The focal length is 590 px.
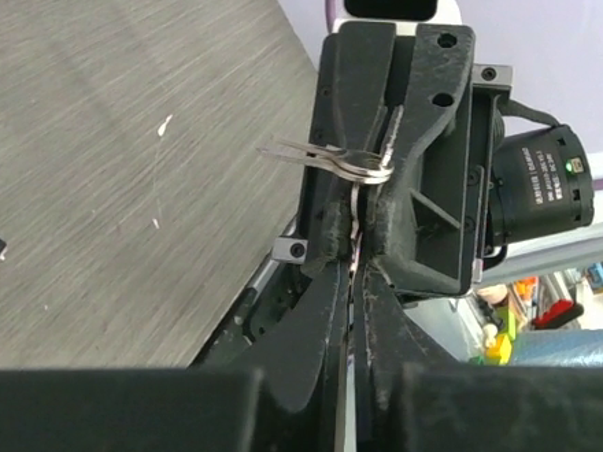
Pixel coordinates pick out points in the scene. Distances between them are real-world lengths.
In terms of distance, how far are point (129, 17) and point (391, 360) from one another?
1.628 ft

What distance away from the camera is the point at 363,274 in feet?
0.416

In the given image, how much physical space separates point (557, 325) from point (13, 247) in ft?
3.310

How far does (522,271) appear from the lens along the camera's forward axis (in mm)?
815

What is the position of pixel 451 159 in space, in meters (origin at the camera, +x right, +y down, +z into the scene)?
(0.055, -0.024, 0.212)

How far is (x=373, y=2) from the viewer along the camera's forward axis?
0.249 metres

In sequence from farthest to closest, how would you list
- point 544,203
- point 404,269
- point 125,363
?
point 125,363
point 544,203
point 404,269

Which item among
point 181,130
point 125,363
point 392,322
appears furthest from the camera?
point 181,130

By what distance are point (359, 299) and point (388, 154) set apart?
61 millimetres

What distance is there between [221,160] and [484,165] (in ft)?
1.174

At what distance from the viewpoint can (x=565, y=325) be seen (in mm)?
1123

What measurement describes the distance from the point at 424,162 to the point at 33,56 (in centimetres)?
32.9

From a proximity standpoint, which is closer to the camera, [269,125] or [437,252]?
[437,252]

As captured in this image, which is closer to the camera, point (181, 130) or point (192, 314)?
point (192, 314)

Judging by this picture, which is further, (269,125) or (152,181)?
(269,125)

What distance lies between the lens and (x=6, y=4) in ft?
1.377

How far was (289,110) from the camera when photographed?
0.669 m

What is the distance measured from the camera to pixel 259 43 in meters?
0.657

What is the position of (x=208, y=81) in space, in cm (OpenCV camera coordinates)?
(-8.7, -13.8, 56.8)

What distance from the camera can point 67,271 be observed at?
0.406m

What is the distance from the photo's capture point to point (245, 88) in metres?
0.613

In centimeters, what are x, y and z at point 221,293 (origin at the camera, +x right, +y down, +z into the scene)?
(-6.6, 5.7, 51.0)

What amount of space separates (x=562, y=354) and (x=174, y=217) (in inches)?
27.90
